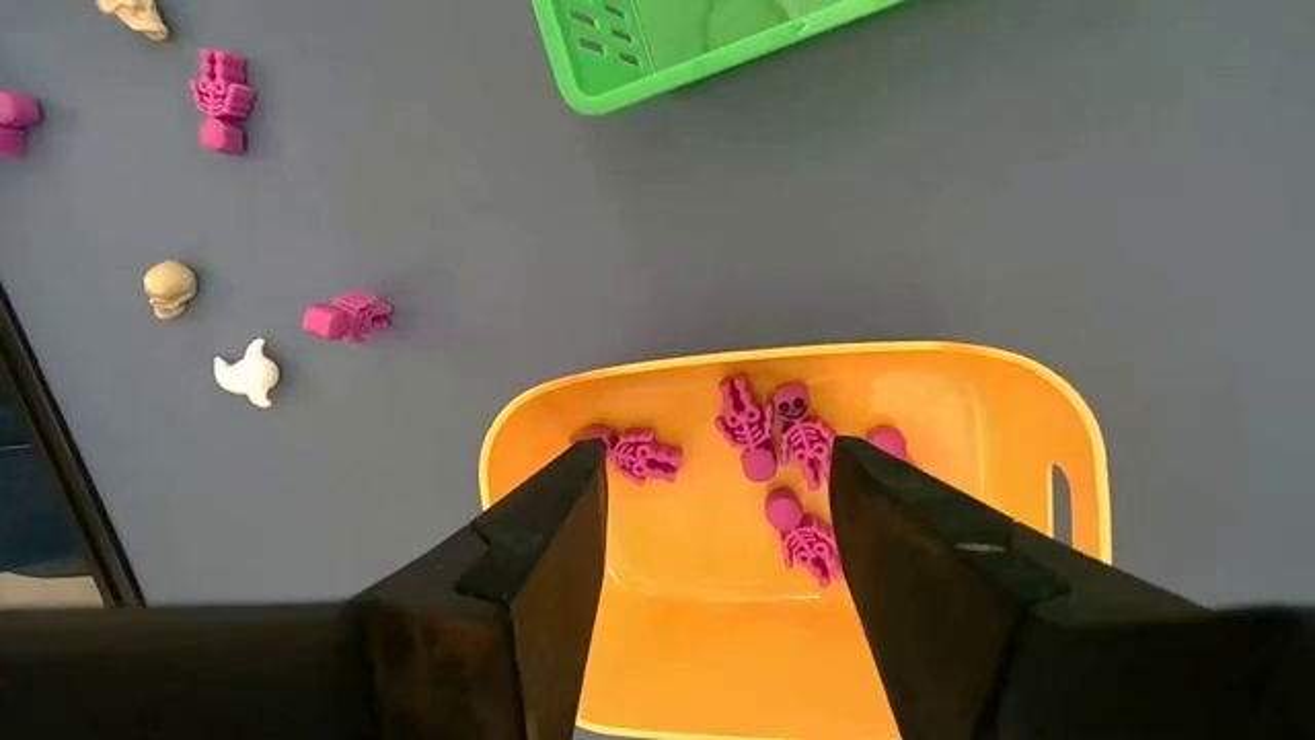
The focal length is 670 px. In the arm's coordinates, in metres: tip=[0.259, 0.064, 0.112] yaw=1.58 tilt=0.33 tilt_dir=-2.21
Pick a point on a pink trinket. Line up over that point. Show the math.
Pink trinket: at (746, 414)
Where the gripper would land: (776, 374)
Offset right in the picture ~ -0.009 m
Offset up in the picture ~ -0.013 m
Picture right, in the arm's axes = (cos(yaw), sin(yaw)) = (cos(1.58), sin(1.58)) = (-0.009, 1.000)
Picture up, in the arm's axes = (-sin(yaw), cos(yaw)) = (-1.000, -0.009)
Move = offset right * picture right + offset up * picture up = -0.009 * (-0.009, 1.000) + (-0.013) * (-1.000, -0.009) = (0.013, -0.009) m
Target = tip + move = (0.259, 0.064) + (0.013, -0.009) = (0.272, 0.055) m
Length of the move = sqrt(0.013**2 + (-0.009)**2) = 0.016 m
Already lined up (within 0.02 m)? 0.016 < 0.02, so yes
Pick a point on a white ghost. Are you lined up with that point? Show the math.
White ghost: at (249, 377)
Where the gripper would land: (776, 374)
Offset right in the picture ~ -0.201 m
Offset up in the picture ~ -0.009 m
Picture right, in the arm's axes = (cos(yaw), sin(yaw)) = (cos(1.58), sin(1.58)) = (-0.009, 1.000)
Picture up, in the arm's axes = (-sin(yaw), cos(yaw)) = (-1.000, -0.009)
Move = offset right * picture right + offset up * picture up = -0.201 * (-0.009, 1.000) + (-0.009) * (-1.000, -0.009) = (0.011, -0.201) m
Target = tip + move = (0.259, 0.064) + (0.011, -0.201) = (0.270, -0.137) m
Length of the move = sqrt(0.011**2 + (-0.201)**2) = 0.201 m
Lined up (within 0.02 m)? 0.201 >= 0.02, so no
